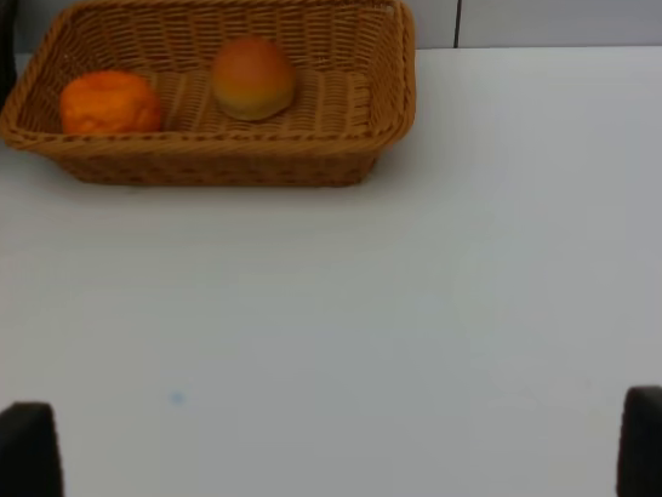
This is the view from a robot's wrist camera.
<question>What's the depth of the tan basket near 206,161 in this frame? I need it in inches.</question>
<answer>About 20.1 inches.</answer>
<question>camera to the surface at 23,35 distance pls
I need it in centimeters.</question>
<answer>About 66.7 centimeters.</answer>
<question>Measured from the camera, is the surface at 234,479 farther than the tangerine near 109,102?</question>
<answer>No.</answer>
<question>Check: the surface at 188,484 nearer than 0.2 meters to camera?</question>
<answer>No.</answer>
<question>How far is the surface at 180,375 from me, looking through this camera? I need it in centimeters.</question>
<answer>About 43.8 centimeters.</answer>
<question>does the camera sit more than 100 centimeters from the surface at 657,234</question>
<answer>No.</answer>
